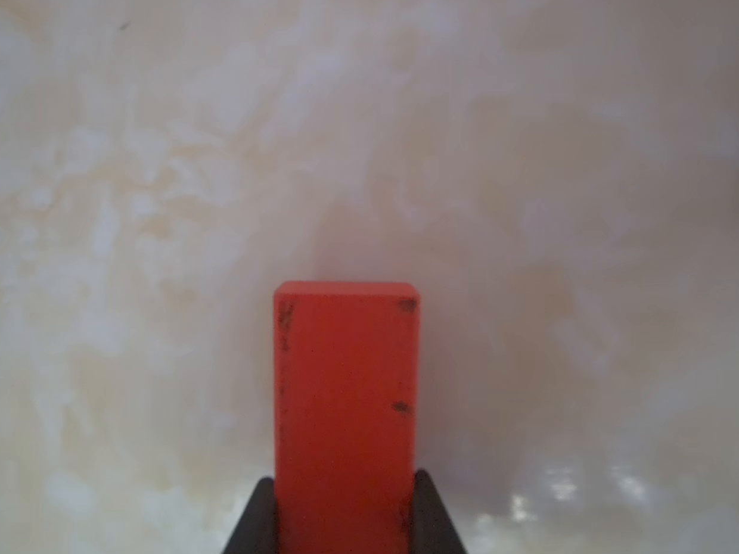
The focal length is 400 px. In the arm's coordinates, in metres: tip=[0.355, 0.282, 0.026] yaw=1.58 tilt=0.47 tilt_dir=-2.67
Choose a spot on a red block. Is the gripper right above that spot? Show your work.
Red block: pixel (344, 408)
Going straight down, the gripper lands at: (332, 499)
Gap right in the image ≈ 0.006 m
Gap up in the image ≈ 0.027 m
Image right, in the arm's axes = (cos(yaw), sin(yaw)) = (cos(1.58), sin(1.58)) = (-0.009, 1.000)
Image up, in the arm's axes = (-sin(yaw), cos(yaw)) = (-1.000, -0.009)
Move = gap right × image right + gap up × image up = 0.006 × (-0.009, 1.000) + 0.027 × (-1.000, -0.009) = (-0.027, 0.006) m
New position = tip + move = (0.355, 0.282) + (-0.027, 0.006) = (0.328, 0.288) m
Distance to move = √((-0.027)² + 0.006²) = 0.028 m
Lined up (within 0.02 m)? 0.028 ≥ 0.02, so no
